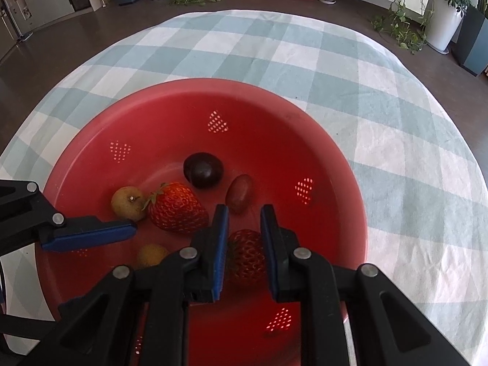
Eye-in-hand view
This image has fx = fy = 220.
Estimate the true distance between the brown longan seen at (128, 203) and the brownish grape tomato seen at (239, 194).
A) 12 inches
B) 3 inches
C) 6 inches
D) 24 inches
B
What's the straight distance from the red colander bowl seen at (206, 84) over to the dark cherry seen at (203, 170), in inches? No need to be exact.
2 inches
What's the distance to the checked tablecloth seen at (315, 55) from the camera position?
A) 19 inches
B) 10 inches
B
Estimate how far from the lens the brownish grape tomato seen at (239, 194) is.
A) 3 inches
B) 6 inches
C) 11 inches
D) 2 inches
B
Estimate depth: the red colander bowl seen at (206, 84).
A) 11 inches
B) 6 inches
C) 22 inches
B
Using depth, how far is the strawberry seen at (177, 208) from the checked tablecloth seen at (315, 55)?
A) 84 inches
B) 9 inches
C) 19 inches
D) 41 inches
B
